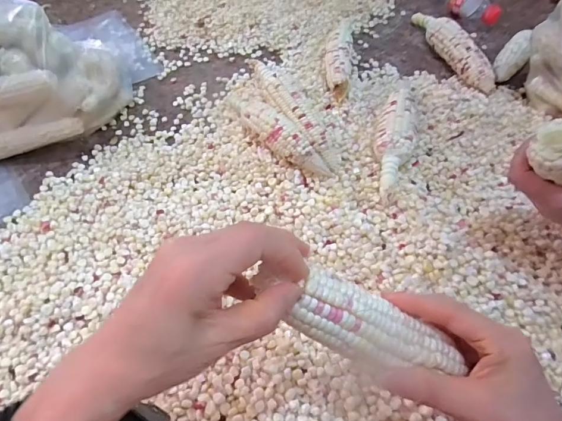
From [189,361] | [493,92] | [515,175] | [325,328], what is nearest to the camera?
[189,361]

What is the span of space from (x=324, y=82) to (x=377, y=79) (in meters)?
0.101

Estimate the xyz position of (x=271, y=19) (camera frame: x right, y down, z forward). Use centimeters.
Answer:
(-1.9, -36.8, 71.6)

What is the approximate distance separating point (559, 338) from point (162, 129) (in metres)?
0.565

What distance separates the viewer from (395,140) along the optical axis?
477 millimetres

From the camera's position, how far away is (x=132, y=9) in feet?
2.490

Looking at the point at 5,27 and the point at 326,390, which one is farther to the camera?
the point at 5,27

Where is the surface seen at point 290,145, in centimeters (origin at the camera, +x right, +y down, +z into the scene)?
(1.2, -8.2, 46.7)

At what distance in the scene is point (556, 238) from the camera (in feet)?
1.436

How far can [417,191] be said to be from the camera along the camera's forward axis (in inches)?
18.73

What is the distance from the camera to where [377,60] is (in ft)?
2.189

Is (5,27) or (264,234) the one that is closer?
(264,234)

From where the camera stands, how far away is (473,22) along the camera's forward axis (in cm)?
74.4

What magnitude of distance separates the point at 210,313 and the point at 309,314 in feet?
0.194

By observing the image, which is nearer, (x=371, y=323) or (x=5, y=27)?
(x=371, y=323)

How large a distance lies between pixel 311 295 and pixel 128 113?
51.6cm

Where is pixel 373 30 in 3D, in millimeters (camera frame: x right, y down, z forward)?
(179, -349, 728)

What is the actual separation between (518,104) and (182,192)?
1.681ft

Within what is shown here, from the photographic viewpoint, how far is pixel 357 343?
0.706 feet

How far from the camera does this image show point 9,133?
0.486 metres

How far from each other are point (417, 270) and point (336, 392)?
154 mm

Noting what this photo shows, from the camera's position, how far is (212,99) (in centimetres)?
59.6

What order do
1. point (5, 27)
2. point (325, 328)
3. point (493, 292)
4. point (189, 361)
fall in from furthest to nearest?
point (5, 27) > point (493, 292) > point (325, 328) > point (189, 361)
